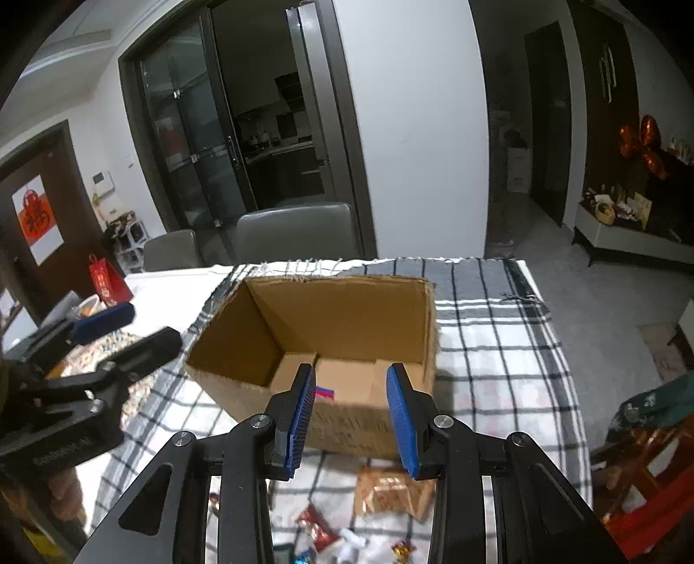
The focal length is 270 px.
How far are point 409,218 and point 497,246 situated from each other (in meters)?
0.611

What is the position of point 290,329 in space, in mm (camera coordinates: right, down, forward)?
(-84, 42, 367)

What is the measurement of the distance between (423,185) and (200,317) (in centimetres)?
110.0

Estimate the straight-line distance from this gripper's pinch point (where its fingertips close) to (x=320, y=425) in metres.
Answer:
0.115

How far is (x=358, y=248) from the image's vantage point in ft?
2.109

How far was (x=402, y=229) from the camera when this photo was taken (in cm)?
135.3

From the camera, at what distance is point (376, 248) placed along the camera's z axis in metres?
1.464

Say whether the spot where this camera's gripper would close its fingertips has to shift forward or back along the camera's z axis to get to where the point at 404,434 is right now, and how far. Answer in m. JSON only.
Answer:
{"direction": "back", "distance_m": 0.049}

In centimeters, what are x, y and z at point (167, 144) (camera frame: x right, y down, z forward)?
(-128.1, -108.0, 130.6)

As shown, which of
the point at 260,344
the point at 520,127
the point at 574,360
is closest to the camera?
the point at 260,344

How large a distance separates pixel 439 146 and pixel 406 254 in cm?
61.4

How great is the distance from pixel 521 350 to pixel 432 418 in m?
0.348

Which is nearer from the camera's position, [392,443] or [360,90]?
[392,443]

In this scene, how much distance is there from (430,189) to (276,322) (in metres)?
1.095

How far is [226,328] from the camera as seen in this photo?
0.295 m

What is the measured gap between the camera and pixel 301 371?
113 millimetres

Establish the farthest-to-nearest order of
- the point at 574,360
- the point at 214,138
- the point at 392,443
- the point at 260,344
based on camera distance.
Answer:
the point at 214,138
the point at 574,360
the point at 260,344
the point at 392,443

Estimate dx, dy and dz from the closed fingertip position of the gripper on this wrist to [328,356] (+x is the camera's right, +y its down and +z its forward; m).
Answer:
(-0.034, 0.049, 0.260)

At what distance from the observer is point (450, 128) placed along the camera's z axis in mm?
951

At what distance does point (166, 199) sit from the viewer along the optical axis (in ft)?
5.168

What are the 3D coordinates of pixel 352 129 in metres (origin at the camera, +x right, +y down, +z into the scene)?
(0.006, -0.778, 1.058)

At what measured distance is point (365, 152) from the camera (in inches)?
44.16

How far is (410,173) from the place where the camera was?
45.01 inches

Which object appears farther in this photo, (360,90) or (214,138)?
(214,138)

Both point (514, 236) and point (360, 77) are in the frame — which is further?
point (514, 236)

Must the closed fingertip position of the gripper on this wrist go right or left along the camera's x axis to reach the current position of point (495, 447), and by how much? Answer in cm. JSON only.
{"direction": "right", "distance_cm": 4.5}

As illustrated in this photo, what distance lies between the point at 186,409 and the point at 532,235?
2549 mm
